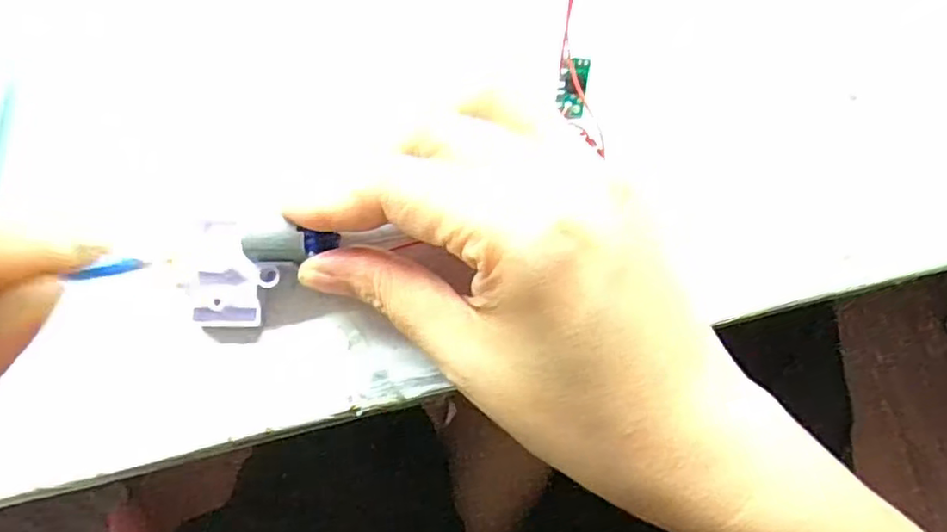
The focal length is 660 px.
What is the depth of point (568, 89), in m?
0.214
